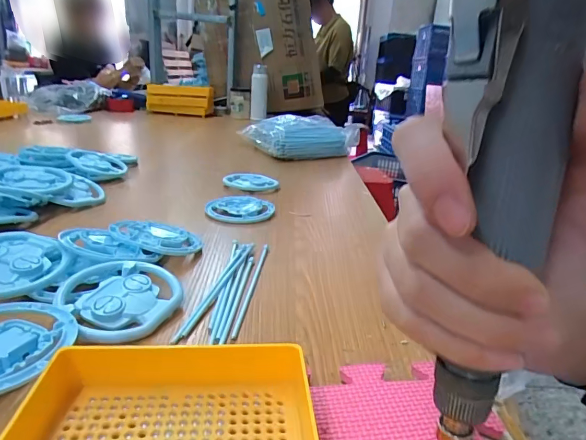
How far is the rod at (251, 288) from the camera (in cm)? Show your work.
Edges: (267, 244), (232, 342)
True size ≈ 10.7 cm
Size in the image = √((267 − 232)² + (342 − 244)²) = 104 px
Focal length ≈ 420 px
Depth = focal length × true size / size in the image = 420 × 10.7 / 104 = 43.2 cm
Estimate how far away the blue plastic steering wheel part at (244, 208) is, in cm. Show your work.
Edges: (204, 209), (275, 209)
True size ≈ 10.9 cm
Size in the image = 275 − 204 = 71 px
Depth = focal length × true size / size in the image = 420 × 10.9 / 71 = 64.5 cm
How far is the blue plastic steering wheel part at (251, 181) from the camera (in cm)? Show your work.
Edges: (222, 182), (278, 182)
True size ≈ 10.4 cm
Size in the image = 278 − 222 = 56 px
Depth = focal length × true size / size in the image = 420 × 10.4 / 56 = 78.0 cm
